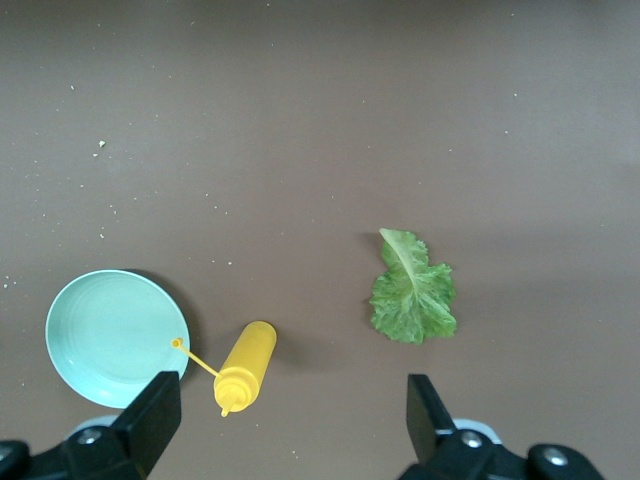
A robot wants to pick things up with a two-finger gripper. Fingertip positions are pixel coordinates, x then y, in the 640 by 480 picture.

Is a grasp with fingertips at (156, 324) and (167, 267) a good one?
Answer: No

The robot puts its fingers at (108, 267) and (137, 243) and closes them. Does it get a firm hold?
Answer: No

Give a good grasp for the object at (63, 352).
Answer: [[142, 305], [171, 281]]

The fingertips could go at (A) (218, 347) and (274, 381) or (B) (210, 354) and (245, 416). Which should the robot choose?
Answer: B

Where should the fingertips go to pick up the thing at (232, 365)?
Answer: [[208, 366], [268, 394]]

